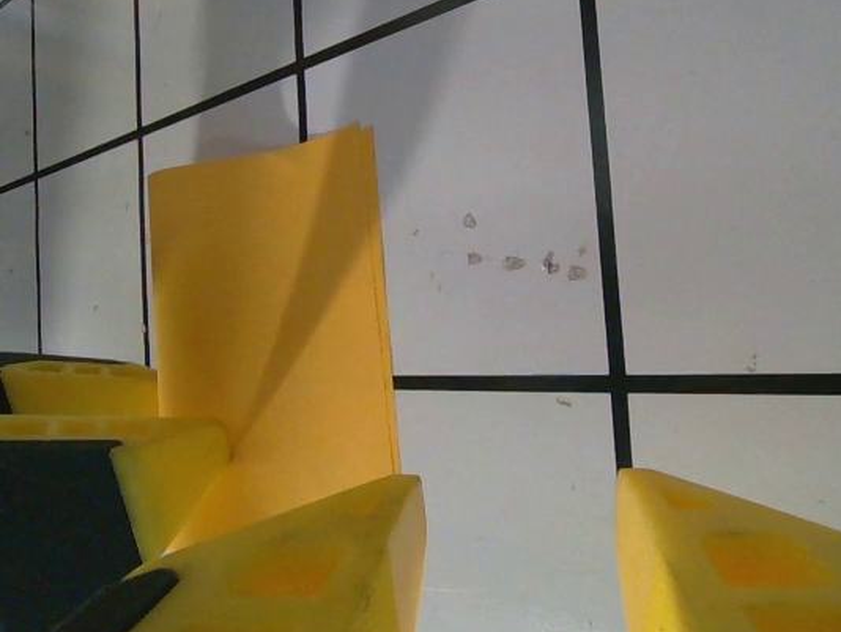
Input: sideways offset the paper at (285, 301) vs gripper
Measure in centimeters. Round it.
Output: I'd say 7 centimeters left.
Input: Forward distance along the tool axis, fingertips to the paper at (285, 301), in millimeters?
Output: 106 millimeters more.
